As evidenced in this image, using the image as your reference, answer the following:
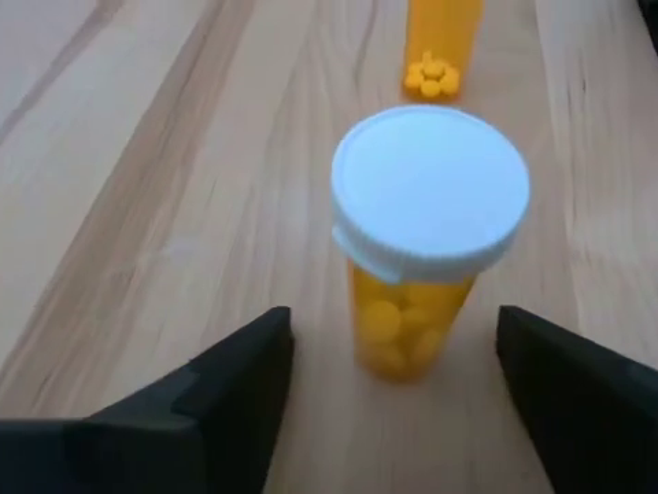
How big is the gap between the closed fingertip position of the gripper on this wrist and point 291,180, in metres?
0.050

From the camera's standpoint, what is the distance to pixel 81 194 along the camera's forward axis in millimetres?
128

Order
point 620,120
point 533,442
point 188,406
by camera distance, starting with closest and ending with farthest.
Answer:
1. point 188,406
2. point 533,442
3. point 620,120

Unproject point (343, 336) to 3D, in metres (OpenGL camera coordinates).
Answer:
(0.003, -0.020, -0.101)

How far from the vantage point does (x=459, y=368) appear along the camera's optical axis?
0.095 metres

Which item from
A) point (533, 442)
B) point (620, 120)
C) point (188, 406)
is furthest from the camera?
point (620, 120)

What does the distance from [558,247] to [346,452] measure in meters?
0.070

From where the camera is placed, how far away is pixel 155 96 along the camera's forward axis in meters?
0.146

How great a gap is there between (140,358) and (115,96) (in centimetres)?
9.0

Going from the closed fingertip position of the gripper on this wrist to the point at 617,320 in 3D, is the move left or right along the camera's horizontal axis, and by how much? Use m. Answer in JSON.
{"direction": "right", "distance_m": 0.049}

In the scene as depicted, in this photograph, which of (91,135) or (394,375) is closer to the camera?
(394,375)

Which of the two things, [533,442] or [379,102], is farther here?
[379,102]

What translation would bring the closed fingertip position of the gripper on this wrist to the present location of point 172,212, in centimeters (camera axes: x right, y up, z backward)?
(-5.9, 2.9, -1.4)

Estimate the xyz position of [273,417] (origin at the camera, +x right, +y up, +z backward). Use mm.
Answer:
(-11, -35, -91)

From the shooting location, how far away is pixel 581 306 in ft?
0.325

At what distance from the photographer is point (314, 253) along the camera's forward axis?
4.42 inches

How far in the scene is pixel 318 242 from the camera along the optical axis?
114 millimetres

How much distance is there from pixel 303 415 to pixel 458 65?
0.353 ft

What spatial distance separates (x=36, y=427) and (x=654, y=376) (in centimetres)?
8.0

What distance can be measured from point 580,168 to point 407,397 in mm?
80

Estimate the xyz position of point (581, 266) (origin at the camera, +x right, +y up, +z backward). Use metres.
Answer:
(0.062, -0.005, -0.104)

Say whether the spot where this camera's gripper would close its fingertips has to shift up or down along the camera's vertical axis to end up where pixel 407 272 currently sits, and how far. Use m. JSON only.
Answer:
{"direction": "up", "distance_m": 0.017}

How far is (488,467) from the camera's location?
0.085 metres

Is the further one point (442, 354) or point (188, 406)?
point (442, 354)

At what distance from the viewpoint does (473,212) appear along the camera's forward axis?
0.046 meters

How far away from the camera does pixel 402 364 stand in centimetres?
8.4

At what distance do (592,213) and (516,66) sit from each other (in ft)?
0.194
